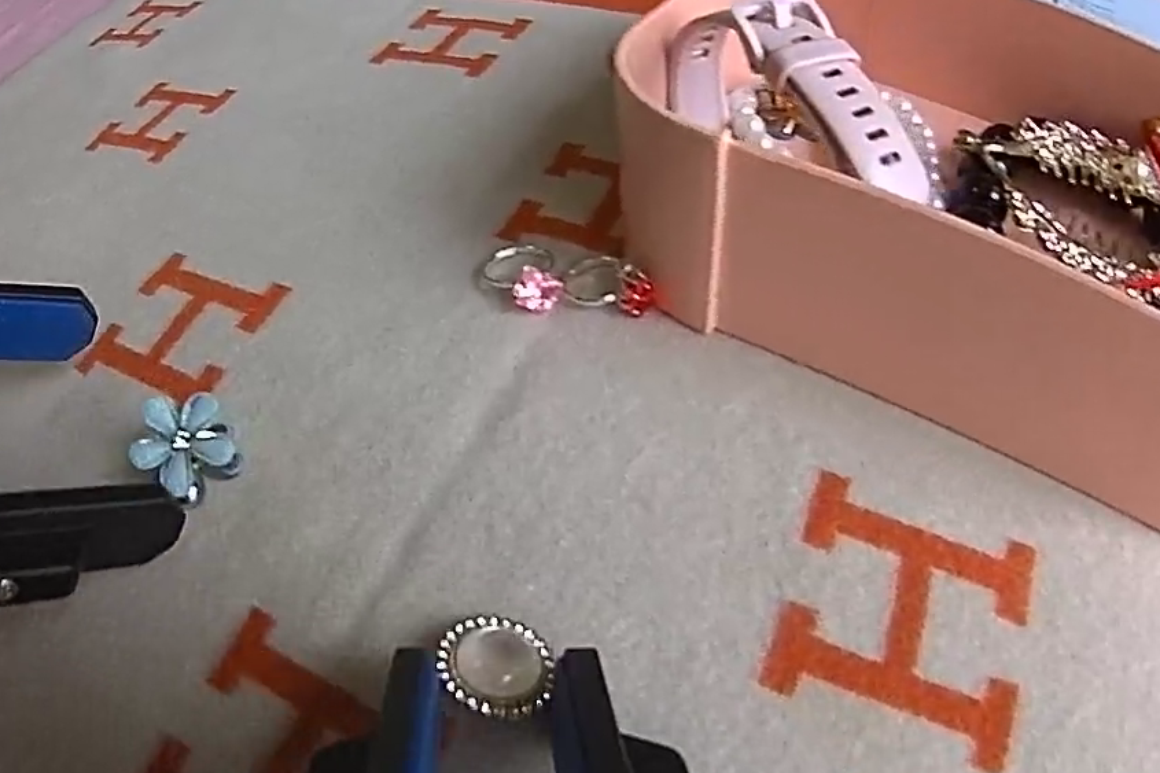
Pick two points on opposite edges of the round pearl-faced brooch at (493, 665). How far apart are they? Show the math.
Physical size: about 1.6 cm
Endpoints: (479, 714), (508, 619)
Size in the image = sqrt((508 - 479)^2 + (714 - 619)^2) = 99 px
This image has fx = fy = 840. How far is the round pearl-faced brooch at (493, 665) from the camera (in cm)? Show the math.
Distance = focal length * physical size / size in the image = 840 * 1.6 / 99 = 13.6 cm
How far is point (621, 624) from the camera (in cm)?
13.7
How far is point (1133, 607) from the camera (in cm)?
12.1
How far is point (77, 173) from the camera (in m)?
0.25
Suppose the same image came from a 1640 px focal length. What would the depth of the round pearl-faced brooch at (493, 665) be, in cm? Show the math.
Distance = focal length * physical size / size in the image = 1640 * 1.6 / 99 = 26.5 cm
